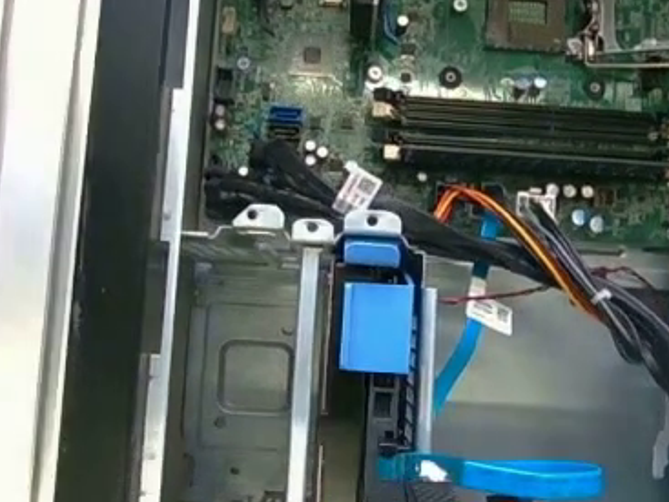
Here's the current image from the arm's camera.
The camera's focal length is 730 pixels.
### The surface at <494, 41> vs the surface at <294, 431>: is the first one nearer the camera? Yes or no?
no

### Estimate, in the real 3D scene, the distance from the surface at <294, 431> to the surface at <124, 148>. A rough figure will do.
It's about 96mm.

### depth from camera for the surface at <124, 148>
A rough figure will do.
It's about 203mm away.

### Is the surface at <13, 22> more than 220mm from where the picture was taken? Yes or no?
yes

